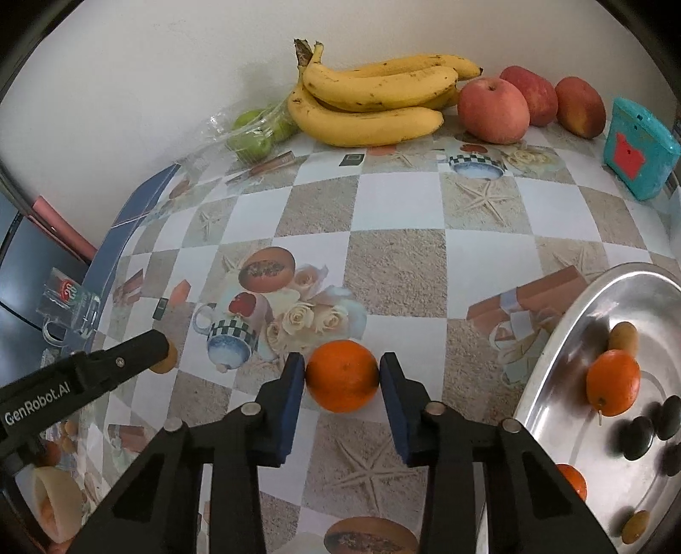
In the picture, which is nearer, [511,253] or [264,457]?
[264,457]

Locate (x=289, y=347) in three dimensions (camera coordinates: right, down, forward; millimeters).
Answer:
(-31, 34, 160)

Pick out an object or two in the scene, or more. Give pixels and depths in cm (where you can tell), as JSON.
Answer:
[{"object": "teal box", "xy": [641, 149]}, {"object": "orange", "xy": [342, 375], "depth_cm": 11.3}, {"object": "steel tray", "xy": [553, 353], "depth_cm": 8.2}]

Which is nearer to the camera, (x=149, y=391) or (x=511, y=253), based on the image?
(x=511, y=253)

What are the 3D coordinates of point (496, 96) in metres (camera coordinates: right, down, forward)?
(0.133, -0.167, 0.145)

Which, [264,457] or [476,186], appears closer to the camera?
[264,457]

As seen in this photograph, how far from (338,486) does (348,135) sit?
0.275m

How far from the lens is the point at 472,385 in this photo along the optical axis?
0.383 feet

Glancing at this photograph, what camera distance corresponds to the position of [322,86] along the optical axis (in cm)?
19.7

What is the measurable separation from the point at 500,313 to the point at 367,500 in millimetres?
126

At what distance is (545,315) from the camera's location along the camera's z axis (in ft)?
0.382

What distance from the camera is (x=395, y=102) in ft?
0.613

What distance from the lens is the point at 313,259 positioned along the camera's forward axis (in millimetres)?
183

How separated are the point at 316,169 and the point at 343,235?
0.308 feet

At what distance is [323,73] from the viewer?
19.6 cm

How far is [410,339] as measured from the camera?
138 mm

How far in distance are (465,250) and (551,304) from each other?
6.6 centimetres

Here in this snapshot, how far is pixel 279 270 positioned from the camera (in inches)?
7.43
